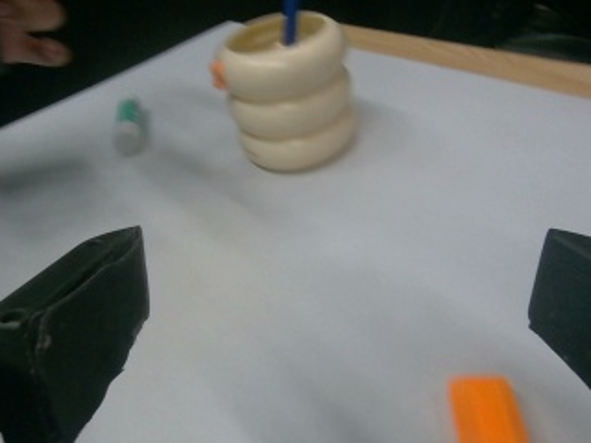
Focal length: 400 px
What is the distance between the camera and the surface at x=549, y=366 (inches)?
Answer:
Approx. 7.4 in
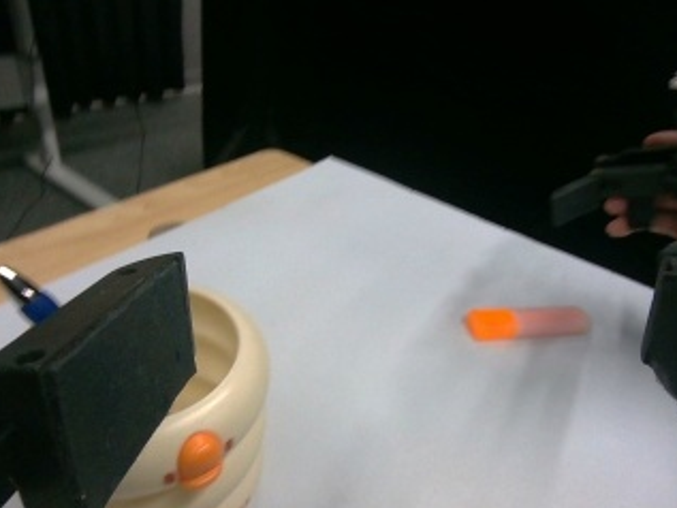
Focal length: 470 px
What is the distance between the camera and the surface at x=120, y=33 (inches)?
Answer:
Approx. 83.7 in
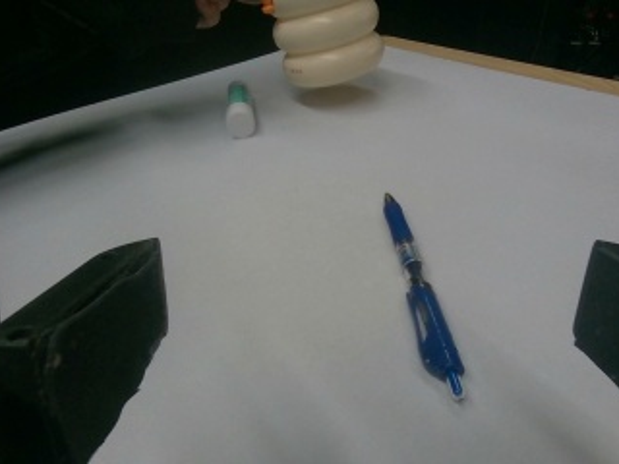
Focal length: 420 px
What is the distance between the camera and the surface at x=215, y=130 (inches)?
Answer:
Approx. 16.4 in
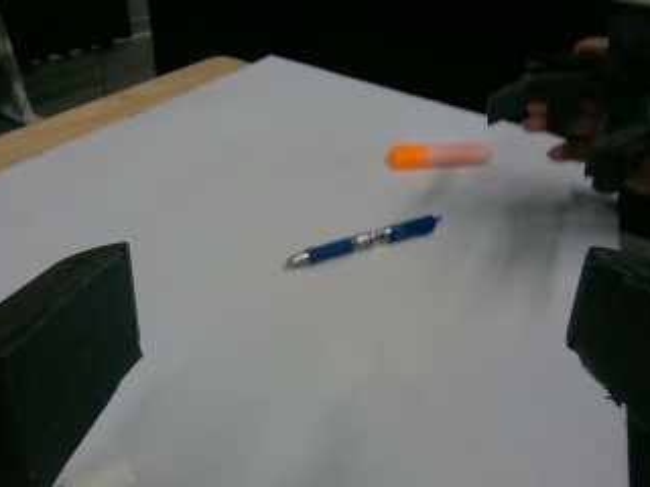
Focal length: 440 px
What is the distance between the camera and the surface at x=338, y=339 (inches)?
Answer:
Approx. 11.2 in
